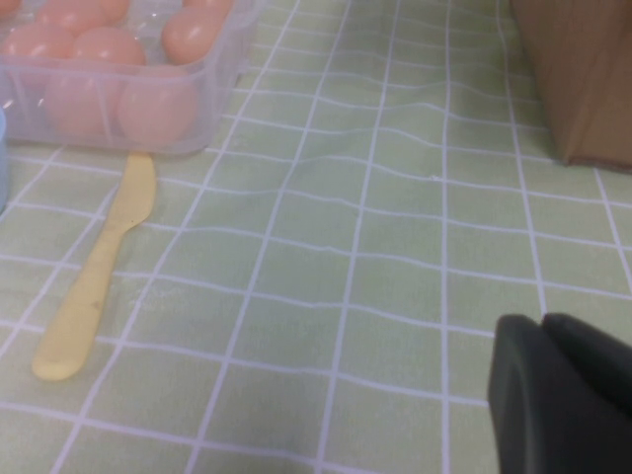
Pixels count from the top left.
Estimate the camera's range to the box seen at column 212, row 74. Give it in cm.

~35.5cm.

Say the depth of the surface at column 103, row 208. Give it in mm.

~329mm.

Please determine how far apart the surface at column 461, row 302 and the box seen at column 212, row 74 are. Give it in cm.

~19.6cm.

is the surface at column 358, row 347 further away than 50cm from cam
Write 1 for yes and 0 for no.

0

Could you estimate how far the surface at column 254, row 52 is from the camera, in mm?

~475mm.

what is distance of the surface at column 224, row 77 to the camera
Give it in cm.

~39.2cm.

